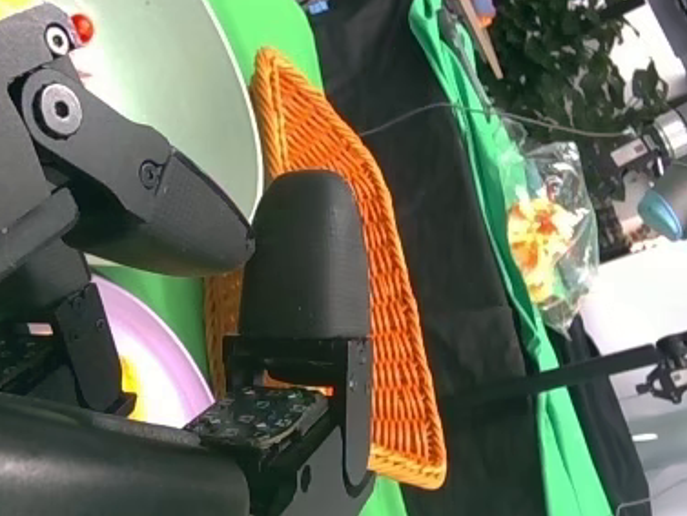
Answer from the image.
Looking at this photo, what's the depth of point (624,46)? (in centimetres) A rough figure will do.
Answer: approximately 419 centimetres
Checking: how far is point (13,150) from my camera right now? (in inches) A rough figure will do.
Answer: approximately 4 inches
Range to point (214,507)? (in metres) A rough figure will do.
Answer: approximately 0.10 metres
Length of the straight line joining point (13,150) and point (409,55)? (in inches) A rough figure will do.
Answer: approximately 43 inches
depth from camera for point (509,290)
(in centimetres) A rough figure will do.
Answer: approximately 95 centimetres
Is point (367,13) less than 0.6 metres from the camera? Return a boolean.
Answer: false
